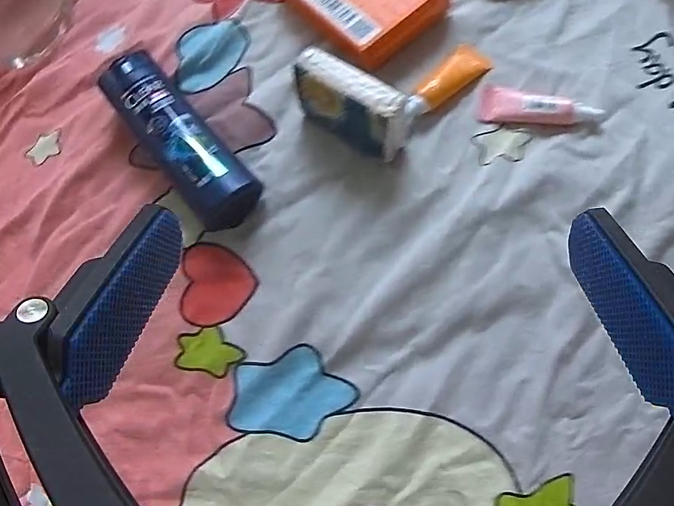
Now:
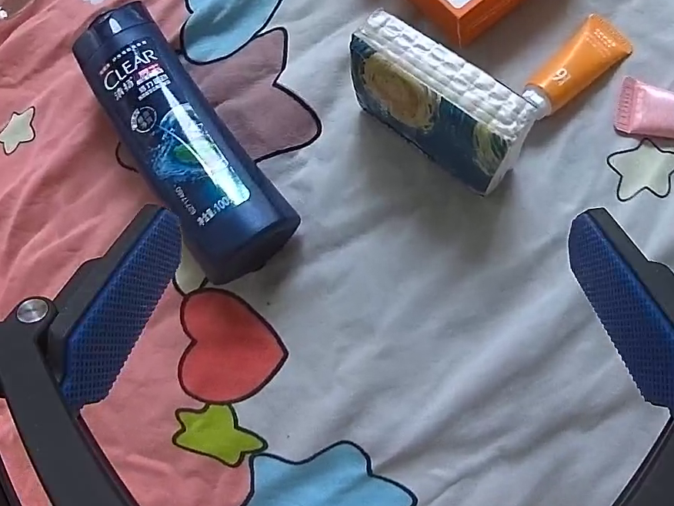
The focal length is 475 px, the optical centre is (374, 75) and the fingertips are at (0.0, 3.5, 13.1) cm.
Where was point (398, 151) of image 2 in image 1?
[328, 140]
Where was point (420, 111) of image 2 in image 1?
[337, 107]
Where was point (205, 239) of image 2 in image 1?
[201, 197]
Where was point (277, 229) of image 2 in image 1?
[249, 188]
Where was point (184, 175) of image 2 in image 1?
[187, 157]
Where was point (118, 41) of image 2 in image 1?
[132, 77]
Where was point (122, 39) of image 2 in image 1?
[135, 75]
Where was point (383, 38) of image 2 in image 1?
[312, 63]
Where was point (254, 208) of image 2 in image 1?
[234, 176]
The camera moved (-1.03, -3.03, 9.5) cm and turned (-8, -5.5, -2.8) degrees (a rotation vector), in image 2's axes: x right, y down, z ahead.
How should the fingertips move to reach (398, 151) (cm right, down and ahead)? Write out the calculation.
Same point in image 1: (328, 140)
Lens distortion: small
Without the rotation = (328, 140) rotated by (8, 5.5, 2.8) degrees = (373, 72)
Shift in y = 72 - 151 = -79 px
Pixels from centre = 72 - 75 = -3 px
Depth = (focal length * move down - pixels from centre * move ahead) / shift = (475 * (-3.03) - (-3) * 9.5) / (-79) = (-1439.25 - (-28.5)) / (-79) = -1410.75 / (-79) = 17.9 cm
Right of the camera = (x - centre x) * depth / focal length = (398 - 374) * 17.9 / 475 = 0.9 cm
Down from the camera = (y - centre y) * depth / focal length = (151 - 75) * 17.9 / 475 = 2.9 cm
Offset = (right, down, depth) - fingertips = (0.9, 2.9, 17.9) - (0.0, 3.5, 13.1) = (0.9, -0.6, 4.8) cm
Between the fingers? no
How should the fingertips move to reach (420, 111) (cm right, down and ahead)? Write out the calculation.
Same point in image 1: (337, 107)
Lens distortion: small
Without the rotation = (337, 107) rotated by (8, 5.5, 2.8) degrees = (383, 40)
Shift in y = 40 - 111 = -71 px
Pixels from centre = 40 - 75 = -35 px
Depth = (focal length * move down - pixels from centre * move ahead) / shift = (475 * (-3.03) - (-35) * 9.5) / (-71) = (-1439.25 - (-332.5)) / (-71) = -1106.75 / (-71) = 15.6 cm
Right of the camera = (x - centre x) * depth / focal length = (420 - 374) * 15.6 / 475 = 1.5 cm
Down from the camera = (y - centre y) * depth / focal length = (111 - 75) * 15.6 / 475 = 1.2 cm
Offset = (right, down, depth) - fingertips = (1.5, 1.2, 15.6) - (0.0, 3.5, 13.1) = (1.5, -2.3, 2.5) cm
Between the fingers? no
